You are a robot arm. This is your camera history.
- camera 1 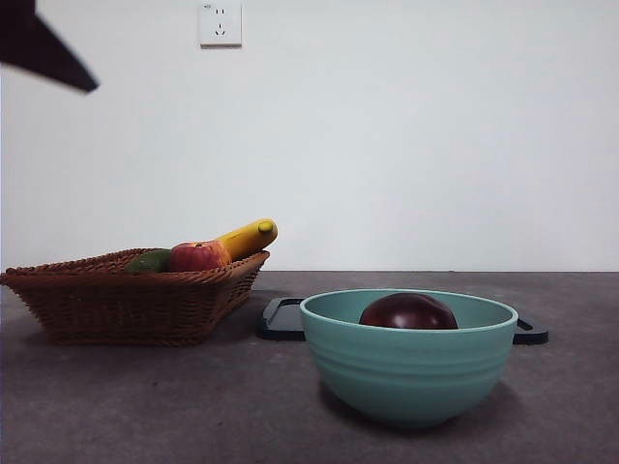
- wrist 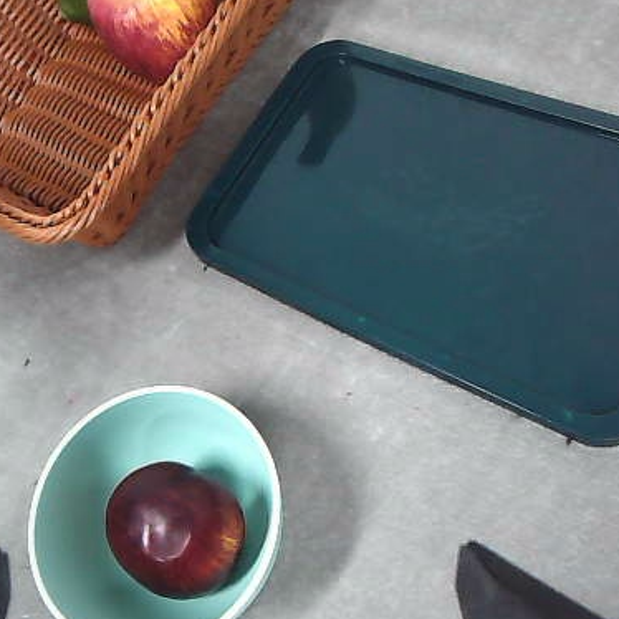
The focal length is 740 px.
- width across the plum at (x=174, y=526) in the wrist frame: 2.5 inches
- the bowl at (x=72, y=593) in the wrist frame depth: 13.9 inches
